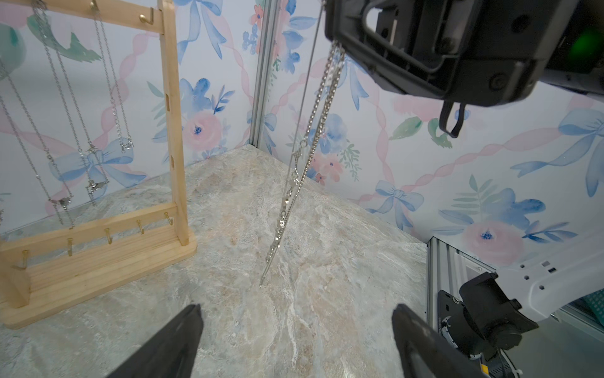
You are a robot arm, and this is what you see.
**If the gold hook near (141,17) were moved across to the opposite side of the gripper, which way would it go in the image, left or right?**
right

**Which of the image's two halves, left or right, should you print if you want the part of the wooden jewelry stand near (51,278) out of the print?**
right

